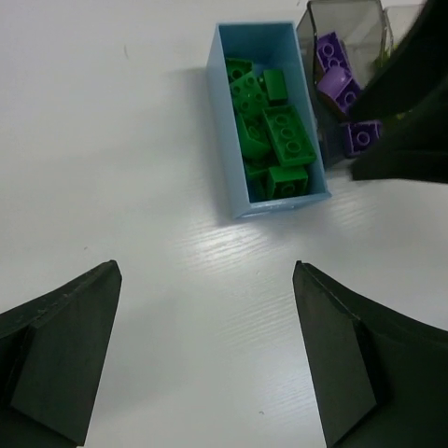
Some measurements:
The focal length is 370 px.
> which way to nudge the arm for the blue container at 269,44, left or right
Right, that's it.
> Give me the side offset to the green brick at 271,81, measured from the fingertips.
Just about 5.7 cm right.
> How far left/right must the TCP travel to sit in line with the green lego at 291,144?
7.1 cm right.
